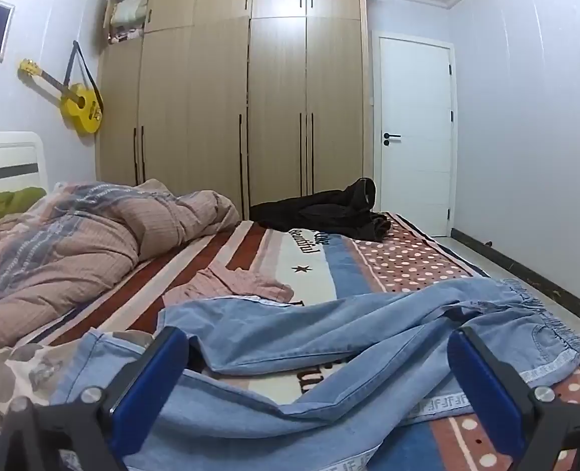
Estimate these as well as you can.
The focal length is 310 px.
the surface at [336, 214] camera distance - 1.11 m
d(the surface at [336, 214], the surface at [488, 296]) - 0.69 m
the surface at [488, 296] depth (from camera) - 0.48 m
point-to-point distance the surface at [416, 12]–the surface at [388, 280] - 2.97 m
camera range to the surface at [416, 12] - 2.26 m
